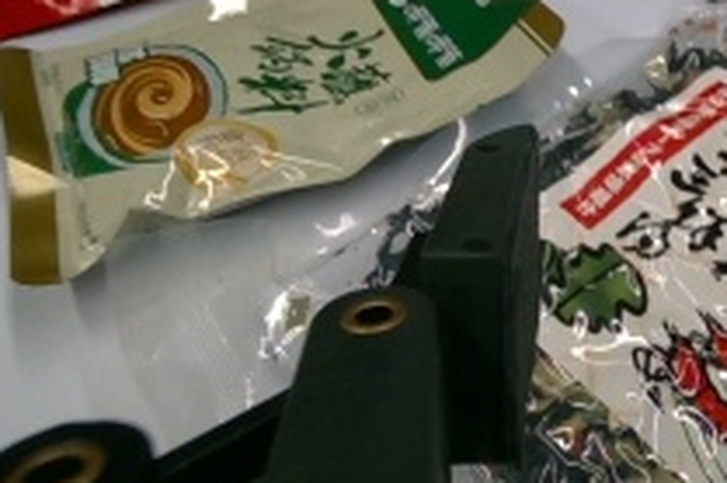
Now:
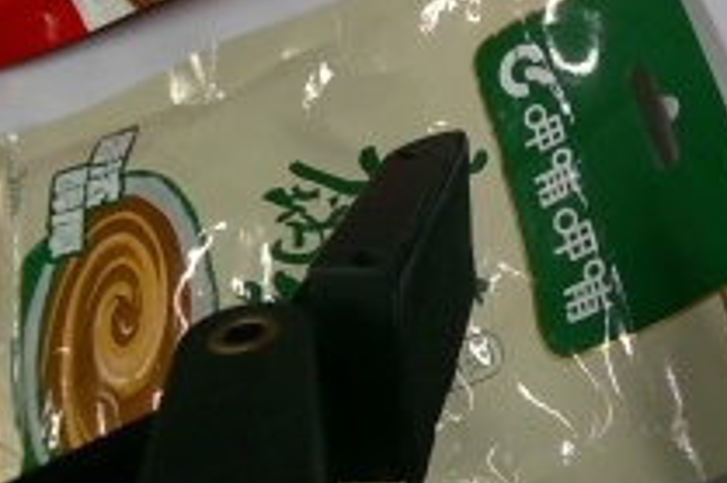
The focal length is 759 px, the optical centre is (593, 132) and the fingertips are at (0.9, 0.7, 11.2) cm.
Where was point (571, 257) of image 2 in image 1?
[438, 50]
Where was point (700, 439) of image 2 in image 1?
[511, 75]
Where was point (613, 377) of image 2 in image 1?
[464, 77]
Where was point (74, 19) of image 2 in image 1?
out of view
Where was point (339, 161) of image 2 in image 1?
[295, 38]
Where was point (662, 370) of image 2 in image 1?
[490, 64]
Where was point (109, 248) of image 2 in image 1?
[142, 74]
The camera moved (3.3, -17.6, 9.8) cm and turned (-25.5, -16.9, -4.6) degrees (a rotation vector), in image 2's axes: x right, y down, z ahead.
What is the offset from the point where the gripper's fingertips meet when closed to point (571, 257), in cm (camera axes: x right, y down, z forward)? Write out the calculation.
In image 1: (438, 50)
Lens distortion: small
Without the rotation = (438, 50) rotated by (25.5, 16.9, 4.6) degrees = (685, -339)
Shift in y = -339 - 257 = -596 px
Pixels from centre = -339 - 132 = -471 px
Depth = (focal length * move down - pixels from centre * move ahead) / shift = (759 * (-17.6) - (-471) * 9.8) / (-596) = (-13358.4 - (-4615.8)) / (-596) = -8742.6 / (-596) = 14.7 cm
Right of the camera = (x - centre x) * depth / focal length = (571 - 593) * 14.7 / 759 = -0.4 cm
Down from the camera = (y - centre y) * depth / focal length = (257 - 132) * 14.7 / 759 = 2.4 cm
From the fingertips = (right, down, depth) - fingertips = (-0.4, 2.4, 14.7) - (0.9, 0.7, 11.2) = (-1.3, 1.7, 3.5) cm
Between the fingers? no
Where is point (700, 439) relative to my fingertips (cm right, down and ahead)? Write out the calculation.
In image 1: (511, 75)
Lens distortion: small
Without the rotation = (511, 75) rotated by (25.5, 16.9, 4.6) degrees = (767, -307)
Shift in y = -307 - 439 = -746 px
Pixels from centre = -307 - 132 = -439 px
Depth = (focal length * move down - pixels from centre * move ahead) / shift = (759 * (-17.6) - (-439) * 9.8) / (-746) = (-13358.4 - (-4302.2)) / (-746) = -9056.2 / (-746) = 12.1 cm
Right of the camera = (x - centre x) * depth / focal length = (700 - 593) * 12.1 / 759 = 1.7 cm
Down from the camera = (y - centre y) * depth / focal length = (439 - 132) * 12.1 / 759 = 4.9 cm
From the fingertips = (right, down, depth) - fingertips = (1.7, 4.9, 12.1) - (0.9, 0.7, 11.2) = (0.8, 4.2, 0.9) cm
Between the fingers? no
